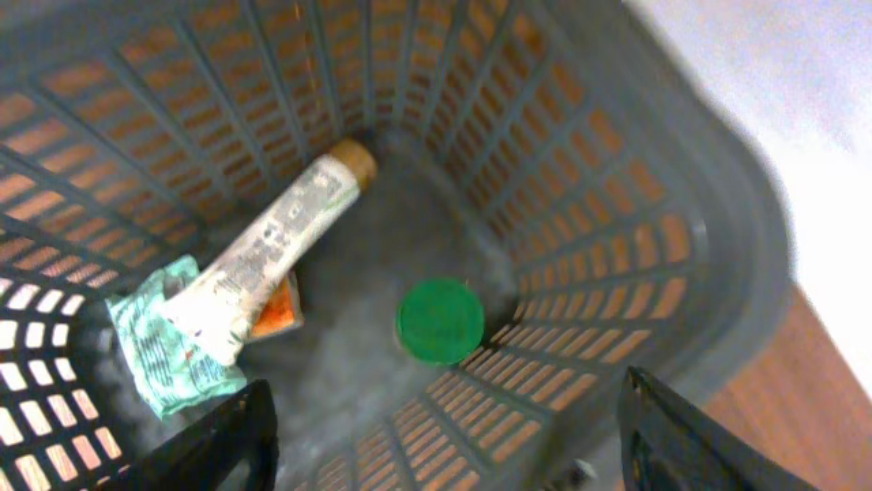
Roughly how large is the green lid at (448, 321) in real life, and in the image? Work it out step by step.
Actual size ≈ 6.5 cm
Endpoints: (397, 321), (483, 321)
Size in the image = 483 − 397 = 86 px
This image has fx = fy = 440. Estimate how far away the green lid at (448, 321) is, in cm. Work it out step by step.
Distance from the camera = focal length × actual size ÷ size in the image = 440 × 6.5 ÷ 86 = 33.3 cm
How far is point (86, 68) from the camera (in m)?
0.209
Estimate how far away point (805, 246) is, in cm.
49.2
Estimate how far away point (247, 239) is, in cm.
36.8
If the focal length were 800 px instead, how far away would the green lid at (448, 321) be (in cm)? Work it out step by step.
Distance from the camera = focal length × actual size ÷ size in the image = 800 × 6.5 ÷ 86 = 60.5 cm
